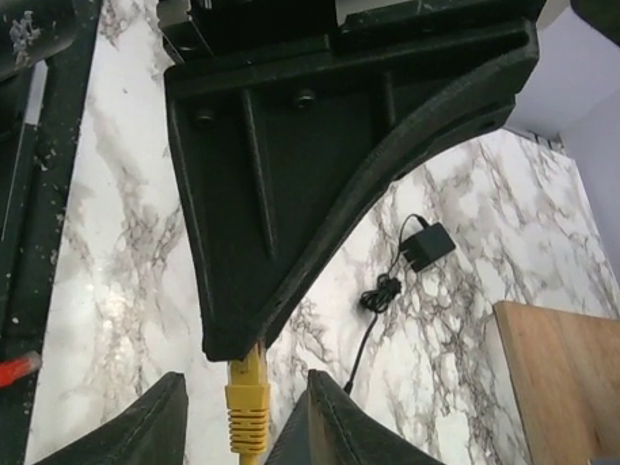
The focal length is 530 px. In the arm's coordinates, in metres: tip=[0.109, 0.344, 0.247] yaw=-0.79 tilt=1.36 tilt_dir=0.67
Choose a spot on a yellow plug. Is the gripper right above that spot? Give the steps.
Yellow plug: at (247, 391)
Where the gripper would land: (216, 404)
Offset right in the picture: about 0.008 m
Offset up in the picture: about 0.004 m
Picture right, in the arm's axes = (cos(yaw), sin(yaw)) = (cos(-0.79), sin(-0.79)) = (0.704, -0.710)
Picture up, in the arm's axes = (-sin(yaw), cos(yaw)) = (0.710, 0.704)
Move = offset right * picture right + offset up * picture up = 0.008 * (0.704, -0.710) + 0.004 * (0.710, 0.704) = (0.008, -0.003) m
Goal = tip + move = (0.109, 0.344) + (0.008, -0.003) = (0.117, 0.341) m
Distance to move = sqrt(0.008^2 + (-0.003)^2) = 0.009 m
Lined up (within 0.02 m)? 0.009 < 0.02, so yes
